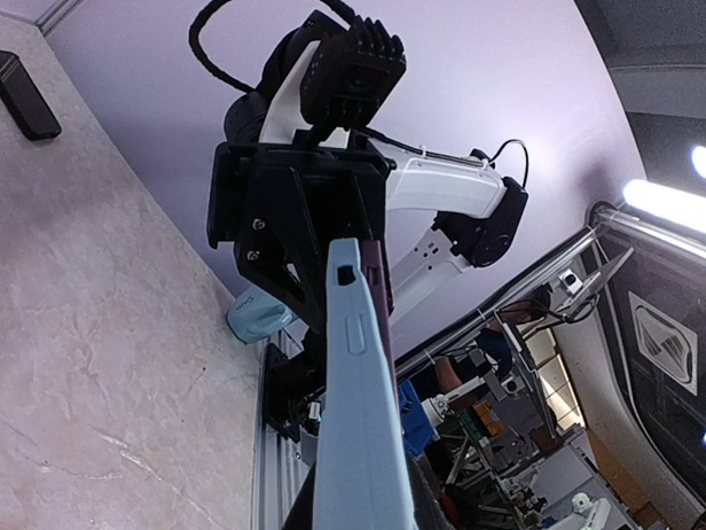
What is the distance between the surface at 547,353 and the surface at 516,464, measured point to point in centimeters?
202
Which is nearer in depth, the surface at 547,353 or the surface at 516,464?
surface at 516,464
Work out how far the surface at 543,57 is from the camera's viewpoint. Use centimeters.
69
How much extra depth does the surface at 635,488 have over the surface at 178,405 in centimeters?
354
